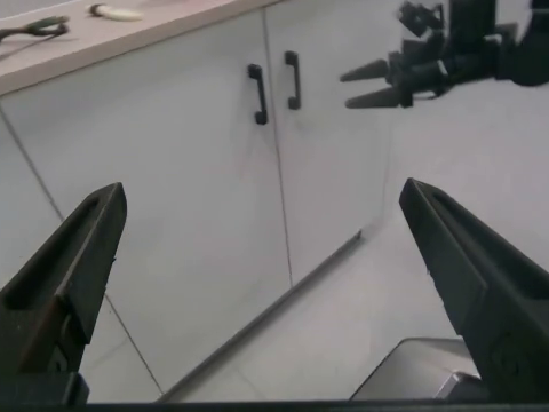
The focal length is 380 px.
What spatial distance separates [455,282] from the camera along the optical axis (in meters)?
0.10

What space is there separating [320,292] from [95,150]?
78.4cm

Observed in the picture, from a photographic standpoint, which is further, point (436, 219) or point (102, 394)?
point (102, 394)

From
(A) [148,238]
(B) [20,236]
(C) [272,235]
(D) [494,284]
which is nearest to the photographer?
(D) [494,284]

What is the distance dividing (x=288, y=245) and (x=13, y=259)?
23.71 inches

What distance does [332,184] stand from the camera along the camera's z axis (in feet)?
3.13

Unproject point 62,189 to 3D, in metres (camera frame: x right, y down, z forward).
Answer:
(-0.273, -0.022, 0.456)

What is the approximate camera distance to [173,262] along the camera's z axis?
651 millimetres

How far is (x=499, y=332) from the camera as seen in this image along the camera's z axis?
8.6 cm

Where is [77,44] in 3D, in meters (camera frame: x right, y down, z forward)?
(-0.236, -0.194, 0.428)

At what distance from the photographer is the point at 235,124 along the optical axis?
63.0 cm

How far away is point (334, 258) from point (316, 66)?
0.63 meters

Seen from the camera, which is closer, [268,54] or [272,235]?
[268,54]

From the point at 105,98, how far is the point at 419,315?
0.92m

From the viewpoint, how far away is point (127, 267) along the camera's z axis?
0.58 metres

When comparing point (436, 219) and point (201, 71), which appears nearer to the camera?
point (436, 219)

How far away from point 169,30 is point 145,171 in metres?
0.19

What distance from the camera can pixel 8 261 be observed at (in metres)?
0.44

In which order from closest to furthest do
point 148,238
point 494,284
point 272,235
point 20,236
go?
point 494,284 < point 20,236 < point 148,238 < point 272,235

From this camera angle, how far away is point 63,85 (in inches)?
16.01

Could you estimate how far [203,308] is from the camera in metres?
0.77

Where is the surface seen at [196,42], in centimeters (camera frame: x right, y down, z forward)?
(-10.9, -22.5, 51.0)

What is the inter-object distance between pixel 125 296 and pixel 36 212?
0.22m
